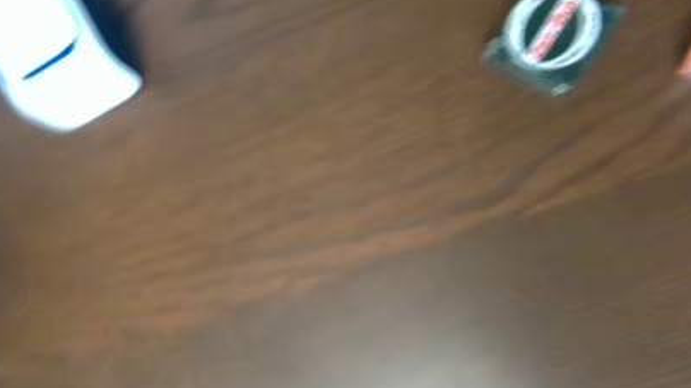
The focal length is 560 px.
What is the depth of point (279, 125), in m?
0.450
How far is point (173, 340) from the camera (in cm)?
48.2
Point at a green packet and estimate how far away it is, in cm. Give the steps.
Position in the image: (544, 47)
Edges: (511, 8), (593, 58)
Span in pixels = sqrt((593 - 511)**2 + (58 - 8)**2) = 96 px
Physical span ~ 6.4 cm
Depth = focal length * physical span / span in pixels = 560 * 6.4 / 96 = 37.3 cm
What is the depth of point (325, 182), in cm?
44.1
